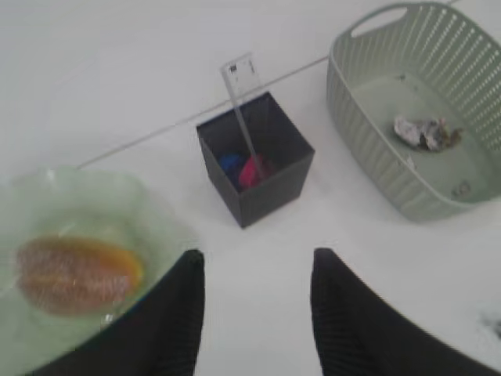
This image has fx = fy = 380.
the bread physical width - 2.5 in
